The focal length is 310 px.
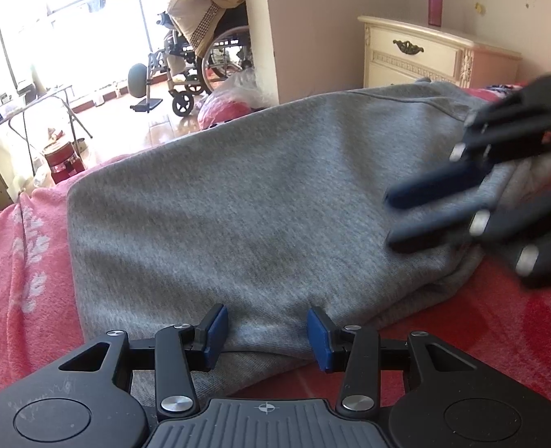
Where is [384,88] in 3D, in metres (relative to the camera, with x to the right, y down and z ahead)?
(0.136, -0.173, 0.344)

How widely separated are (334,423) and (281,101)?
4.701 ft

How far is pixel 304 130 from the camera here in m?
0.287

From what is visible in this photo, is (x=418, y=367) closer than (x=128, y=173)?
Yes

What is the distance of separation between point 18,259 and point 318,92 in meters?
1.410

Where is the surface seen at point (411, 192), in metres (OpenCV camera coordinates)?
(0.071, -0.017, 0.150)

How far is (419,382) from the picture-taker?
0.066 m

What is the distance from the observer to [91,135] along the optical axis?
5.945 ft

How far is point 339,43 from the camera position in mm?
1219

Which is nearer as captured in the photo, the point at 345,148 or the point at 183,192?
the point at 183,192

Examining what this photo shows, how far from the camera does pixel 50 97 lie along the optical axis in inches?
46.47

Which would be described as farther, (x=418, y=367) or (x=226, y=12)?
(x=226, y=12)

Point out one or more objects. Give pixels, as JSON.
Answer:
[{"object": "red bedspread", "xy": [1, 292]}]

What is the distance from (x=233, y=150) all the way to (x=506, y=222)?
0.732 ft

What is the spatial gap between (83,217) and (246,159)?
0.146 m

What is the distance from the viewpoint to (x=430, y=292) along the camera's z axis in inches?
6.83

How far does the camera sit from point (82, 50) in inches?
78.84

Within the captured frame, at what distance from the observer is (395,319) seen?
16.7cm
